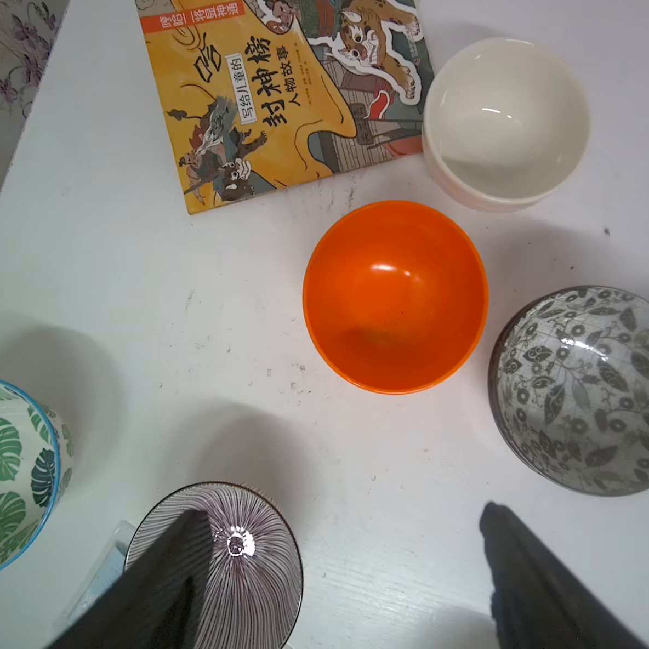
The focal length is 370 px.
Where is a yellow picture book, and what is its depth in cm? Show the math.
Pixel: (294, 79)
Edge pixels: (162, 106), (424, 40)
Size in the image = √((424 - 162)² + (106 - 40)²) = 270 px
Real size ≈ 22.9 cm
Distance from the camera = focal length · real size / size in the image = 370 · 22.9 / 270 = 31.4 cm
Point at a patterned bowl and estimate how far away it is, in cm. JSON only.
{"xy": [597, 392], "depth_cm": 26.2}
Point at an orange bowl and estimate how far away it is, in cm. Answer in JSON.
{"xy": [396, 291], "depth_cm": 27.8}
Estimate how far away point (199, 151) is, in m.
0.312
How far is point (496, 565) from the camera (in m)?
0.089
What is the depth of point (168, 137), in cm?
32.3
